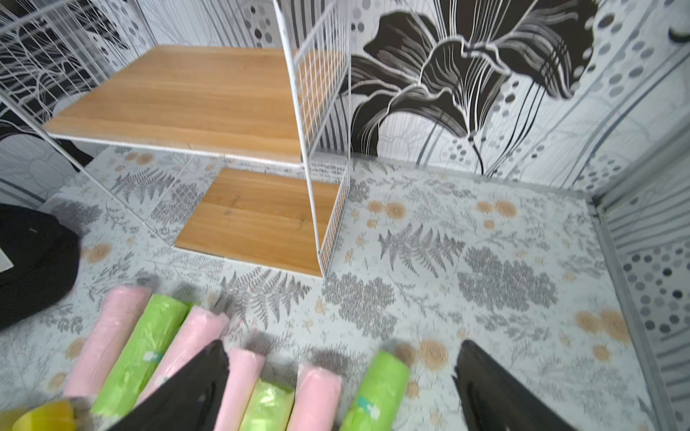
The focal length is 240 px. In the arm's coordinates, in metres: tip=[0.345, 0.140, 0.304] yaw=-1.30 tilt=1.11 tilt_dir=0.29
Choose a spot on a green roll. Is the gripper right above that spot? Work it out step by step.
Green roll: pixel (376, 388)
Where the gripper would land: (351, 395)
Gap right in the image ≈ 0.032 m
Gap up in the image ≈ 0.006 m
Image right, in the arm's axes = (cos(yaw), sin(yaw)) = (cos(-1.30), sin(-1.30)) = (0.267, -0.964)
Image up, in the arm's axes = (-sin(yaw), cos(yaw)) = (0.964, 0.267)
Move = gap right × image right + gap up × image up = 0.032 × (0.267, -0.964) + 0.006 × (0.964, 0.267) = (0.014, -0.029) m
Goal = tip + move = (0.345, 0.140) + (0.014, -0.029) = (0.359, 0.111) m
Length of the move = √(0.014² + (-0.029)²) = 0.032 m
Lined up (within 0.02 m)? 0.032 ≥ 0.02, so no
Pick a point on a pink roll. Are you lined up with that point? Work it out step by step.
Pink roll: pixel (317, 395)
Where the gripper would land: (351, 395)
Gap right in the image ≈ -0.041 m
Gap up in the image ≈ -0.001 m
Image right, in the arm's axes = (cos(yaw), sin(yaw)) = (cos(-1.30), sin(-1.30)) = (0.267, -0.964)
Image up, in the arm's axes = (-sin(yaw), cos(yaw)) = (0.964, 0.267)
Move = gap right × image right + gap up × image up = -0.041 × (0.267, -0.964) + (-0.001) × (0.964, 0.267) = (-0.012, 0.039) m
Goal = tip + move = (0.345, 0.140) + (-0.012, 0.039) = (0.333, 0.179) m
Length of the move = √((-0.012)² + 0.039²) = 0.041 m
Lined up (within 0.02 m)? 0.041 ≥ 0.02, so no
